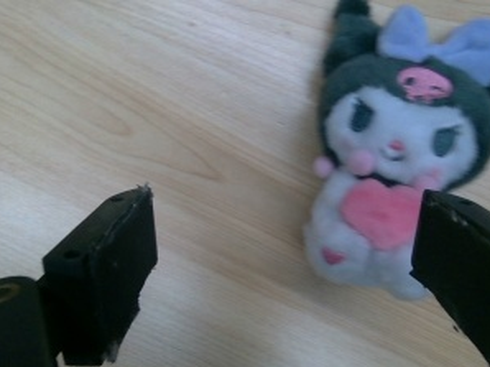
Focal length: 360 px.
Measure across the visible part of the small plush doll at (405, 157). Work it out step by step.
Real span ≈ 10.2 cm
Edge pixels: (374, 285), (434, 43)
Apparent span = √((434 − 374)² + (285 − 43)²) = 249 px
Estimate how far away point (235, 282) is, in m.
0.17
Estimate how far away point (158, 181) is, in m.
0.17
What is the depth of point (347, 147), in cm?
14.0
